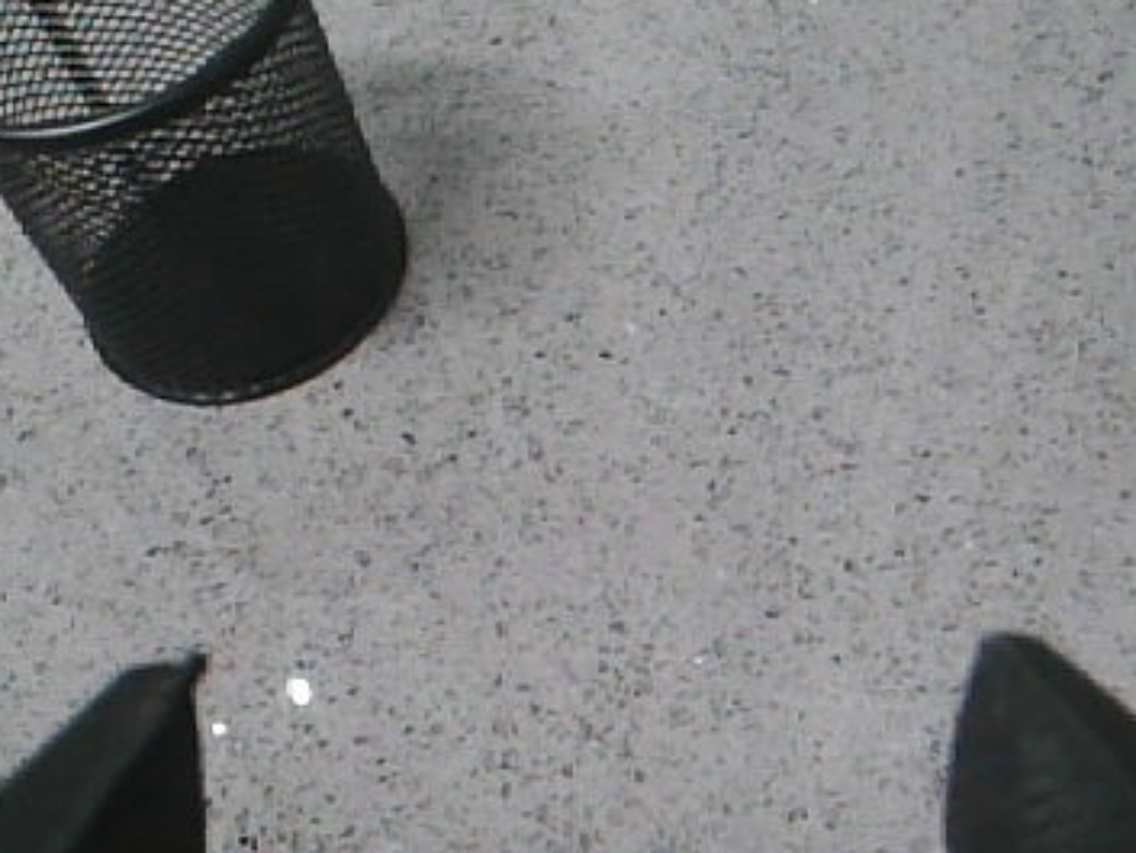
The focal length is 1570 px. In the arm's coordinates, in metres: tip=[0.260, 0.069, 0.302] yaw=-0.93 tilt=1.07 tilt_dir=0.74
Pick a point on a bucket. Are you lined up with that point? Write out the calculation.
Bucket: pixel (156, 130)
Going straight down, the gripper lands: below the picture
Gap right in the picture ≈ -0.094 m
Gap up in the picture ≈ 0.176 m
Picture right, in the arm's axes = (cos(yaw), sin(yaw)) = (cos(-0.93), sin(-0.93)) = (0.598, -0.802)
Picture up, in the arm's axes = (-sin(yaw), cos(yaw)) = (0.802, 0.598)
Move = gap right × picture right + gap up × picture up = -0.094 × (0.598, -0.802) + 0.176 × (0.802, 0.598) = (0.085, 0.181) m
New position = tip + move = (0.260, 0.069) + (0.085, 0.181) = (0.345, 0.250) m
Length of the move = √(0.085² + 0.181²) = 0.200 m
Lined up (within 0.02 m)? 0.200 ≥ 0.02, so no
